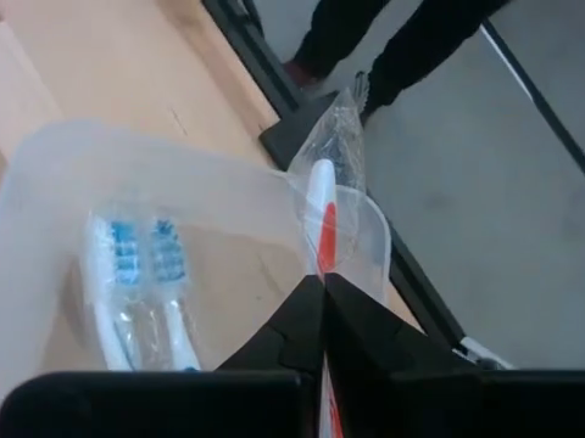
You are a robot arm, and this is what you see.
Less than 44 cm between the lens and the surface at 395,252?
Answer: Yes
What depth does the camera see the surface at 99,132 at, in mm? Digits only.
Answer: 195
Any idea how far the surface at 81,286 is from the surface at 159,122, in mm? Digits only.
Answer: 90
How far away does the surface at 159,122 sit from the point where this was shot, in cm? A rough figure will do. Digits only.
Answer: 21
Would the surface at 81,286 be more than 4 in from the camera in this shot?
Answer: Yes
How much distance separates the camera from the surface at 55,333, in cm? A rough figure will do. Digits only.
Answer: 17
